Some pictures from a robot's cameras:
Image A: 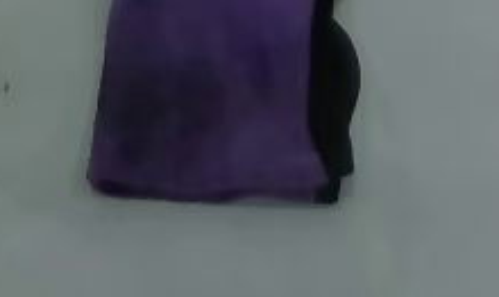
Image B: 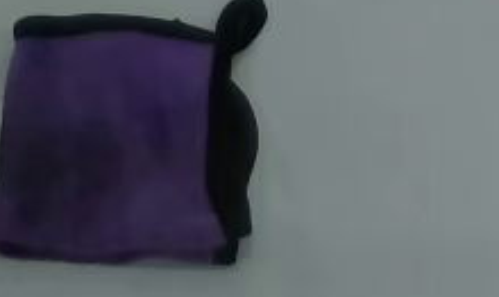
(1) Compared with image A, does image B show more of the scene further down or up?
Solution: up
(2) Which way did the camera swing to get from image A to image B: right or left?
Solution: right
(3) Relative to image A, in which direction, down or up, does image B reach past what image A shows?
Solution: up
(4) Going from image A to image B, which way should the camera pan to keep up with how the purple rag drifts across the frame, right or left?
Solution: left
